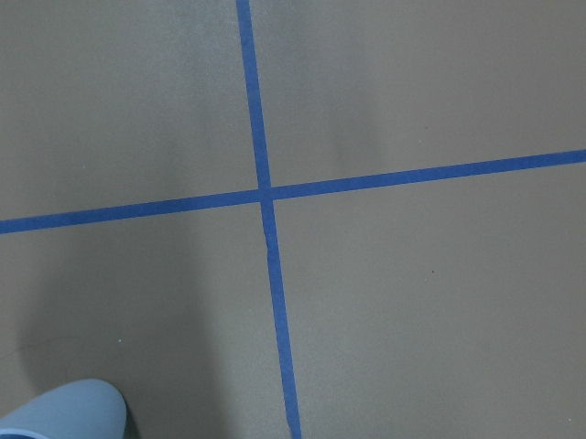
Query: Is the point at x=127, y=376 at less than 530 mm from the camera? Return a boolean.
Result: True
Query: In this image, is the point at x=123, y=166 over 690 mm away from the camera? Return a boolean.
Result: False
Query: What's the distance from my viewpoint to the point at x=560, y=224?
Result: ~343 mm
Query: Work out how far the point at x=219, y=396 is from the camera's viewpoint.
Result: ~330 mm
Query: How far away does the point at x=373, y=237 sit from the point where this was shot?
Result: ~335 mm
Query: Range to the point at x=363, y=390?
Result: ~336 mm
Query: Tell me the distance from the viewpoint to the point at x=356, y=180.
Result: ~333 mm
